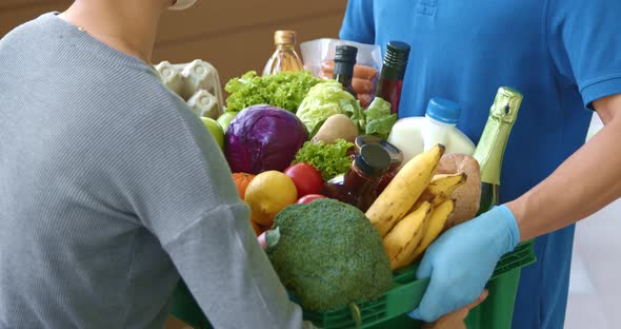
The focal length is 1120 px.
camera depth of the blue latex glove seen at <464, 262> ... 1.47 m
camera depth of the plastic bag seen at <361, 70> ... 1.84 m
camera depth of the wine bottle seen at <496, 143> ... 1.61 m
camera depth of point <58, 100> ... 1.25 m
camera depth of the banana bunch seen at <415, 207> ... 1.49 m
